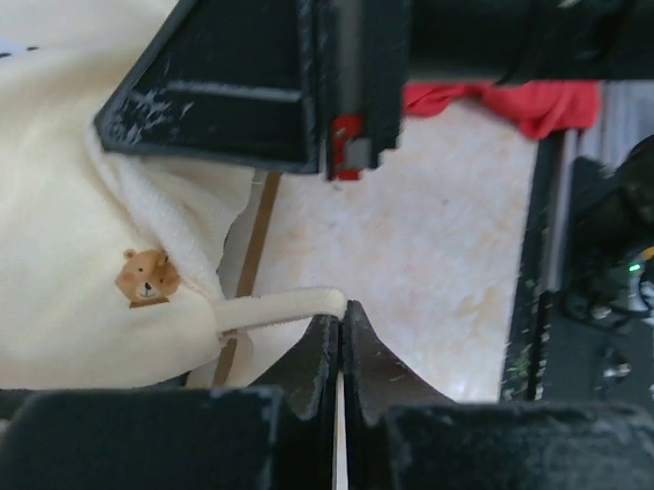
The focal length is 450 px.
- Which one is more distant from the lens: the cushion at x=45, y=220 or pixel x=458, y=176?
= pixel x=458, y=176
- depth from camera for pixel x=637, y=194
(Unit: mm) Digits only.
= 356
- I'd like the distance from the camera to pixel x=363, y=302. (Unit: mm) Digits only.
= 374
- camera to pixel x=383, y=114 distance pls
(Unit: mm) Digits only.
= 118
- What is the range offset of pixel x=175, y=114 behind pixel x=524, y=12, in mm? Digits only.
= 33
- Depth reading at pixel x=611, y=228, in mm? Digits only.
= 403
